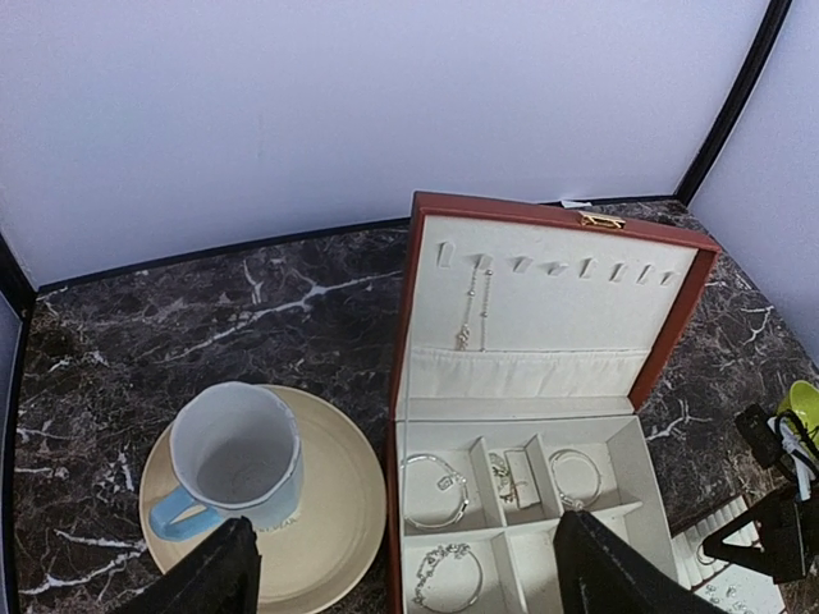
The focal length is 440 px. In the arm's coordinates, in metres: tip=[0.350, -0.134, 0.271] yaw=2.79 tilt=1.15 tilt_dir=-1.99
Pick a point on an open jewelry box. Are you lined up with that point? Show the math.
Open jewelry box: at (406, 385)
Where the gripper would land if lowered vertically: (357, 601)
Error right in the picture: about 0.029 m
Error up in the picture: about 0.157 m
Picture right, in the arm's axes = (cos(yaw), sin(yaw)) = (cos(2.79), sin(2.79)) = (-0.939, 0.344)
Picture up, in the arm's axes = (-sin(yaw), cos(yaw)) = (-0.344, -0.939)
Move = error right * picture right + error up * picture up = 0.029 * (-0.939, 0.344) + 0.157 * (-0.344, -0.939) = (-0.081, -0.137) m
Target = tip + move = (0.350, -0.134) + (-0.081, -0.137) = (0.269, -0.271) m
Length of the move = sqrt((-0.081)^2 + (-0.137)^2) = 0.159 m
Lined up (within 0.02 m)? 0.159 >= 0.02, so no
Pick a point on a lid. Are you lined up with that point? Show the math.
Lid: at (549, 276)
Where the gripper would land if lowered vertically: (357, 601)
Error right in the picture: about 0.113 m
Error up in the picture: about 0.186 m
Picture right, in the arm's axes = (cos(yaw), sin(yaw)) = (cos(2.79), sin(2.79)) = (-0.939, 0.344)
Picture up, in the arm's axes = (-sin(yaw), cos(yaw)) = (-0.344, -0.939)
Move = error right * picture right + error up * picture up = 0.113 * (-0.939, 0.344) + 0.186 * (-0.344, -0.939) = (-0.170, -0.136) m
Target = tip + move = (0.350, -0.134) + (-0.170, -0.136) = (0.180, -0.270) m
Length of the move = sqrt((-0.170)^2 + (-0.136)^2) = 0.218 m
Lined up (within 0.02 m)? 0.218 >= 0.02, so no
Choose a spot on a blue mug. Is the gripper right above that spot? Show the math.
Blue mug: at (237, 462)
Where the gripper would land if lowered vertically: (357, 601)
Error right in the picture: about -0.098 m
Error up in the picture: about 0.097 m
Picture right, in the arm's axes = (cos(yaw), sin(yaw)) = (cos(2.79), sin(2.79)) = (-0.939, 0.344)
Picture up, in the arm's axes = (-sin(yaw), cos(yaw)) = (-0.344, -0.939)
Move = error right * picture right + error up * picture up = -0.098 * (-0.939, 0.344) + 0.097 * (-0.344, -0.939) = (0.059, -0.125) m
Target = tip + move = (0.350, -0.134) + (0.059, -0.125) = (0.409, -0.259) m
Length of the move = sqrt(0.059^2 + (-0.125)^2) = 0.138 m
Lined up (within 0.02 m)? 0.138 >= 0.02, so no
